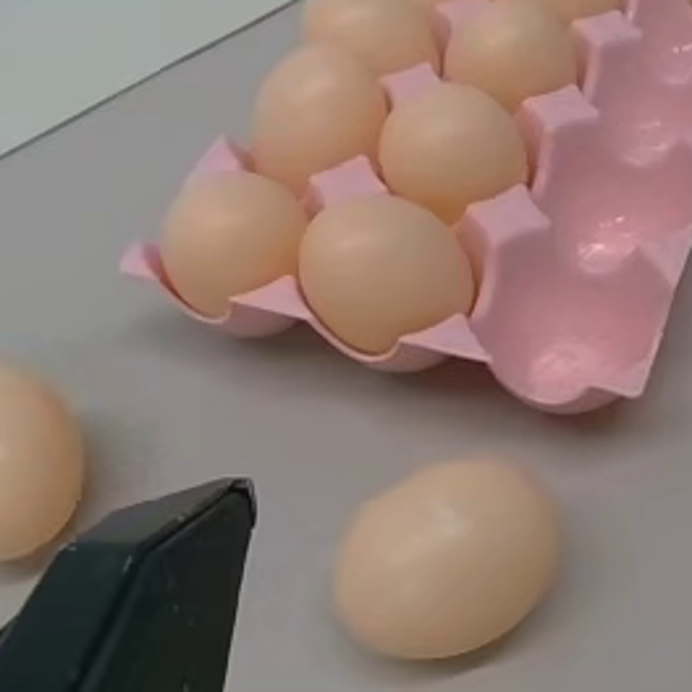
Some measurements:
The distance from the camera to the smooth tan oval egg at (452, 557) is 19.6 centimetres.
A grasp on the smooth tan oval egg at (452, 557) requires a jaw opening of about 4.8 centimetres.
The camera's distance to the pink egg carton at (580, 250) comes out to 26.8 centimetres.
